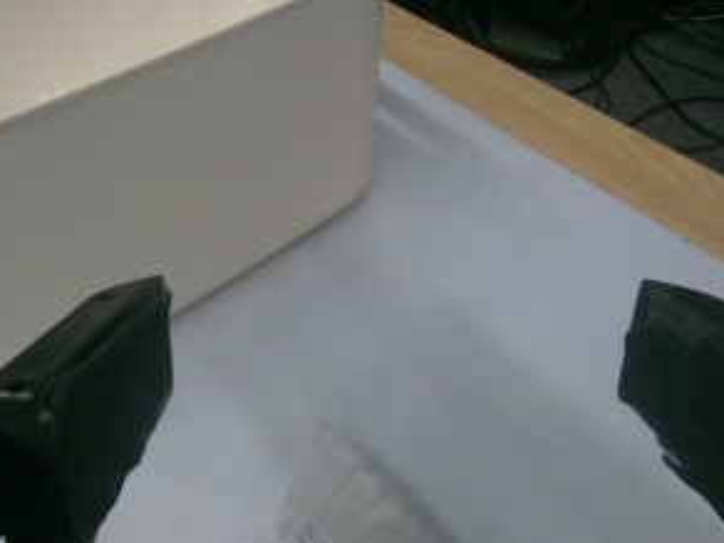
1. Compute the depth of the surface at 159,172 in camera coordinates. Roughly is fine.
I'd say 8 inches.
2. Please report the distance between the lens and the surface at 323,323. Roughly is fine.
It's roughly 11 inches from the lens.
3. Which one is deeper in the image, the surface at 90,430 or the surface at 707,53?
The surface at 707,53, by depth.
4. Work out how far the surface at 405,63 is from the camera's viewpoint. Roughly is fine.
Its depth is about 19 inches.
5. In terms of depth, which comes first from the camera: the surface at 321,539 or the surface at 11,335?
The surface at 321,539 is closer to the camera.
6. Could you tell me how far apart the surface at 90,430 and the surface at 405,63 really are? Roughly is fine.
They're about 18 inches apart.
